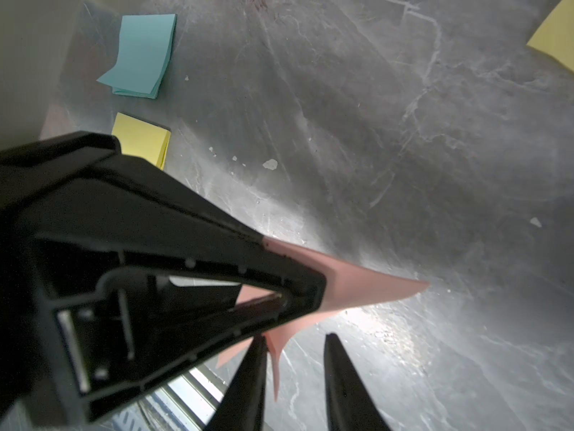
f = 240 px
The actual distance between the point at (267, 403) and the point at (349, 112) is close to 23.2 cm.
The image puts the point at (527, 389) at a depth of 14.4 cm.
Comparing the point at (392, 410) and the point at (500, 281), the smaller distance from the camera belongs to the point at (500, 281).
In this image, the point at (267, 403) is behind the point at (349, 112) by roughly 3.8 cm.
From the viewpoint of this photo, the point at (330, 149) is 18.0 cm away.
